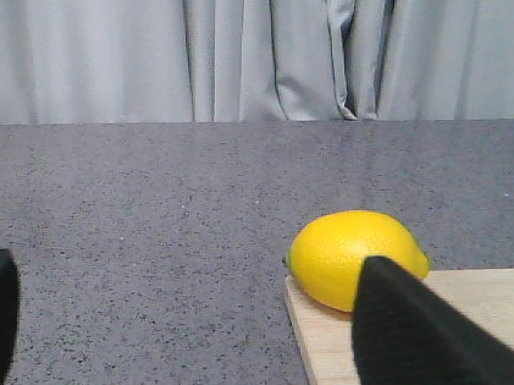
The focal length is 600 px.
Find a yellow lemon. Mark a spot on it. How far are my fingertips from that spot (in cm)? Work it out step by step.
Where the fingertips would meet: pixel (187, 294), depth ~ 11.6 cm
Yellow lemon: pixel (326, 257), depth ~ 39.1 cm
Forward = object depth - fingertip depth = 39.1 - 11.6 = 27.5 cm
Right of the fingertips ~ 8.9 cm
Down from the fingertips ~ 5.4 cm
Straight-line distance = sqrt(forward**2 + right**2 + down**2) = sqrt(27.5**2 + 8.9**2 + 5.4**2) = 29.4 cm
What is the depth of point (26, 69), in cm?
72.6
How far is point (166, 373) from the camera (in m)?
0.388
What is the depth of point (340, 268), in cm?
38.5
